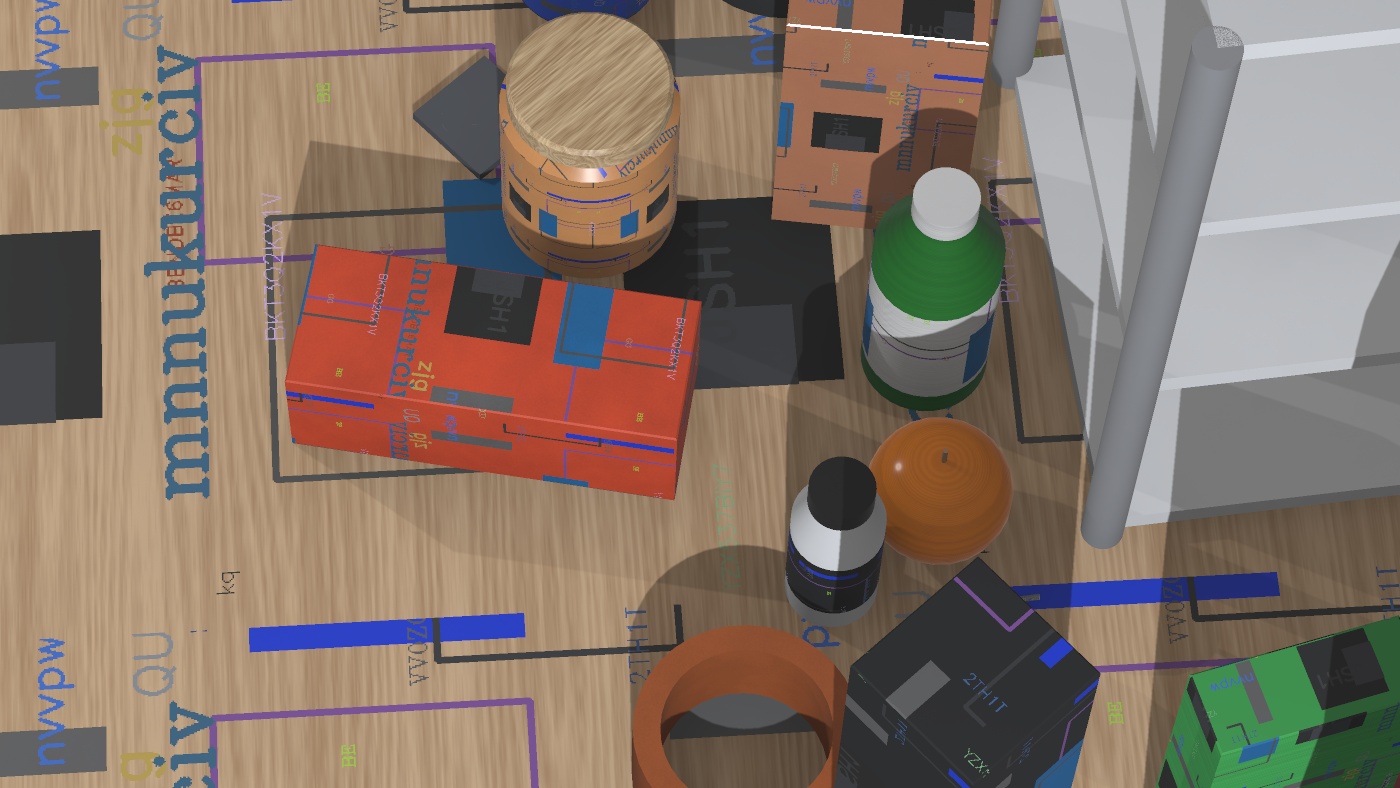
Is the box at pixel [493, 371] more than 3.2 metres from where the picture was taken? Return JSON. Answer: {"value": false}
Tell me how far into the scene the surface at [1083, 683] sits, measured from the camera. Measure in m. Return JSON. Answer: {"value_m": 1.82}
Estimate depth: the bottle at pixel [835, 544]. Measure in m. Return JSON. Answer: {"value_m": 1.99}
